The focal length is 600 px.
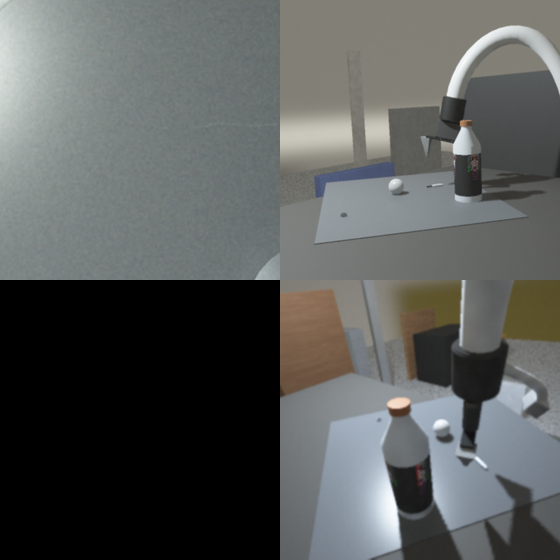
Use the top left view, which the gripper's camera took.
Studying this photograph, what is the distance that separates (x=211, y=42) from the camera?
0.18 meters

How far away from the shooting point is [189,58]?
0.18 m

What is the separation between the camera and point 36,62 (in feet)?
0.60

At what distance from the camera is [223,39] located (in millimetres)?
176

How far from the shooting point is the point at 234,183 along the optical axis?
0.20 m

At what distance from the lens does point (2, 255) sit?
0.744 ft
